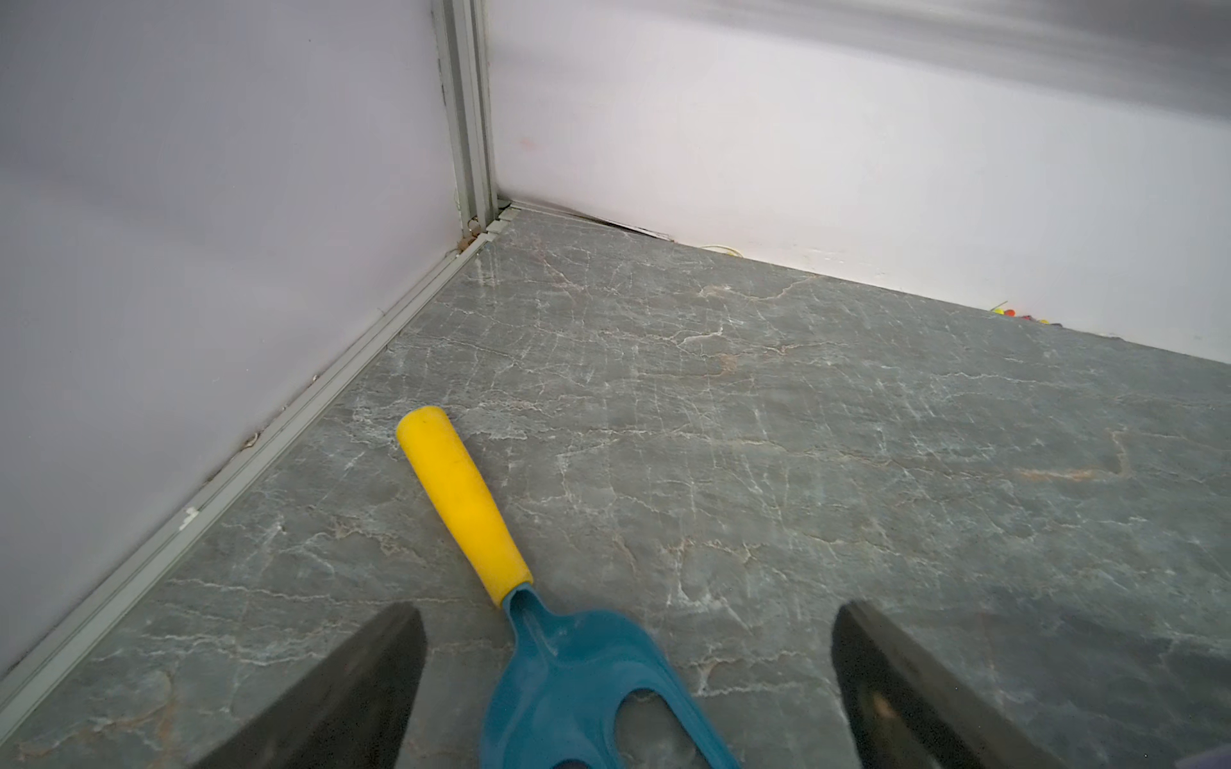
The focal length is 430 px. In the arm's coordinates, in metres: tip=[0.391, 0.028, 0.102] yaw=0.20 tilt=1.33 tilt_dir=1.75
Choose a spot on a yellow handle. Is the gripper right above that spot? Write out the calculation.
Yellow handle: pixel (446, 471)
Going straight down, the gripper lands at: (595, 729)
Gap right in the picture ≈ -0.074 m
Gap up in the picture ≈ 0.086 m
Picture right, in the arm's axes = (cos(yaw), sin(yaw)) = (cos(0.20), sin(0.20)) = (0.980, 0.199)
Picture up, in the arm's axes = (-sin(yaw), cos(yaw)) = (-0.199, 0.980)
Move = gap right × picture right + gap up × picture up = -0.074 × (0.980, 0.199) + 0.086 × (-0.199, 0.980) = (-0.090, 0.070) m
Goal = tip + move = (0.391, 0.028) + (-0.090, 0.070) = (0.301, 0.098) m
Distance to move = √((-0.090)² + 0.070²) = 0.114 m
Lined up (within 0.02 m)? 0.114 ≥ 0.02, so no
